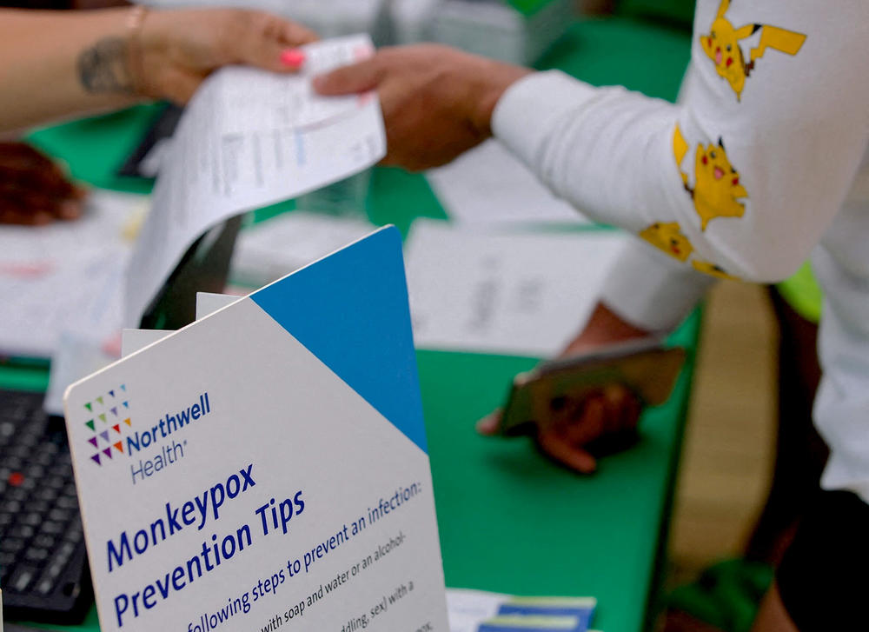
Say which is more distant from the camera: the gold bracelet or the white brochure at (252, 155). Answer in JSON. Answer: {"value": "gold bracelet"}
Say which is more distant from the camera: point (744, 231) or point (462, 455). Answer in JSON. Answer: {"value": "point (462, 455)"}
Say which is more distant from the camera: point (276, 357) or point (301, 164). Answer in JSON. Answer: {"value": "point (301, 164)"}
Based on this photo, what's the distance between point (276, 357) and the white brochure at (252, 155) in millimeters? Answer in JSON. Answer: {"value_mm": 296}
